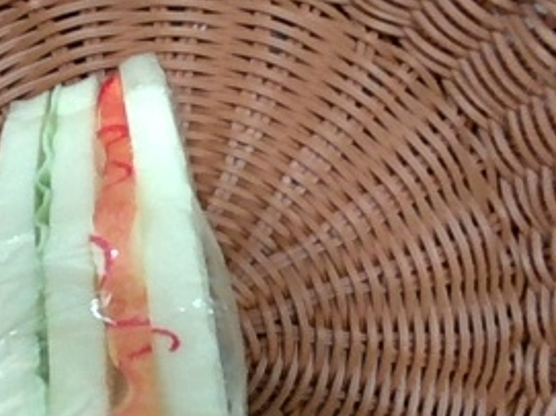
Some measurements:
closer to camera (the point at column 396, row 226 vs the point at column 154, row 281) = point at column 154, row 281
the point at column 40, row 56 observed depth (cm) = 23
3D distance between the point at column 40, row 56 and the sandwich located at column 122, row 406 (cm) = 12
